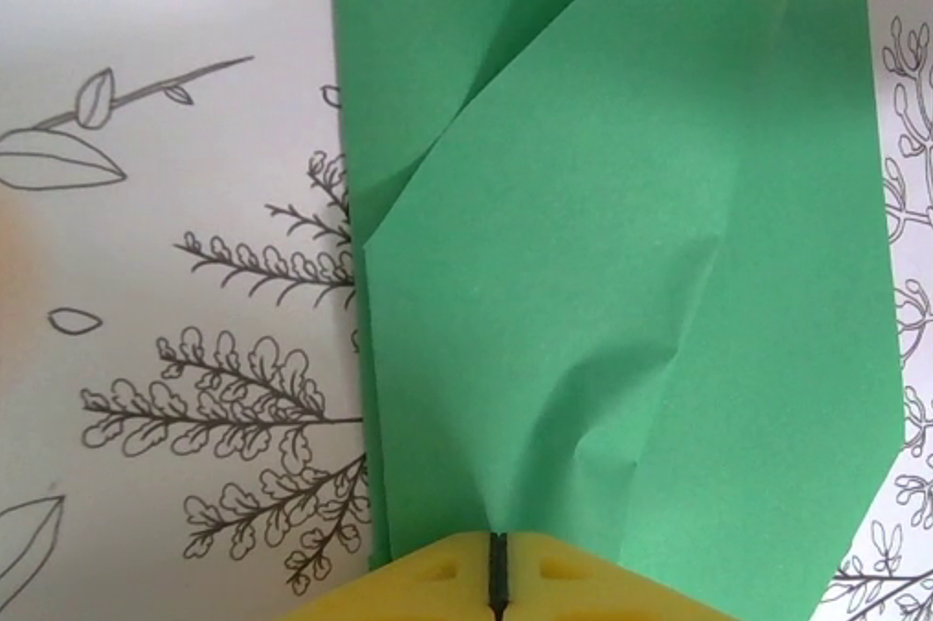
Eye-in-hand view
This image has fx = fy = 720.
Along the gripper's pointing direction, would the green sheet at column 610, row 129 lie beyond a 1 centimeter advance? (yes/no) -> Yes
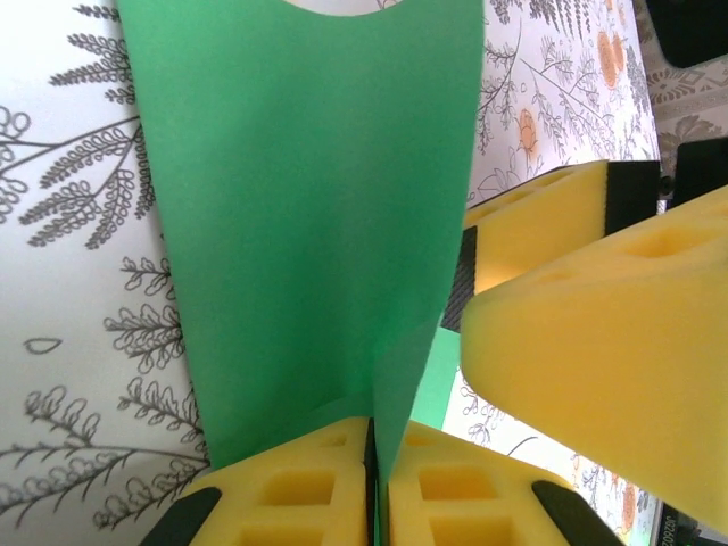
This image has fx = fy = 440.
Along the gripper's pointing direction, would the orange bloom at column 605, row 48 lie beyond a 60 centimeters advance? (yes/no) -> No
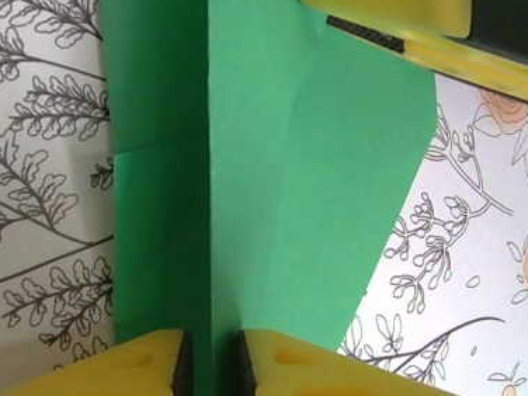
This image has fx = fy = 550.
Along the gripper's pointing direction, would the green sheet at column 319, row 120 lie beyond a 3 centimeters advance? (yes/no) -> Yes
